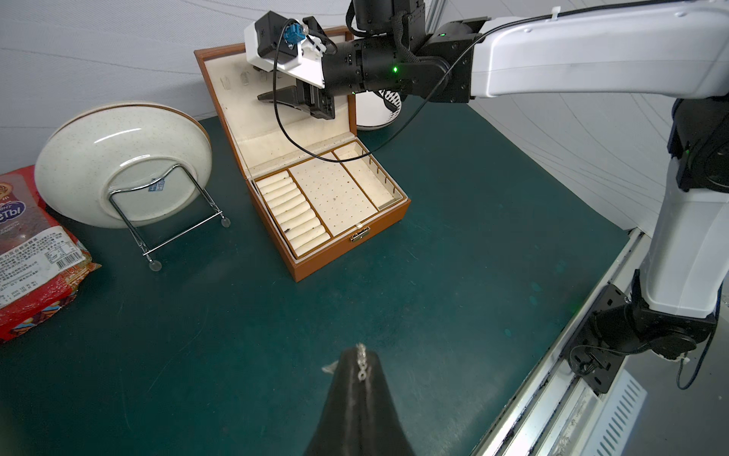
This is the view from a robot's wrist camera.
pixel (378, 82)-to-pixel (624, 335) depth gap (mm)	101
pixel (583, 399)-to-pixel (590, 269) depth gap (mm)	125
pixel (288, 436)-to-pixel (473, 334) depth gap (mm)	98
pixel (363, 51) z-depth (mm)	276
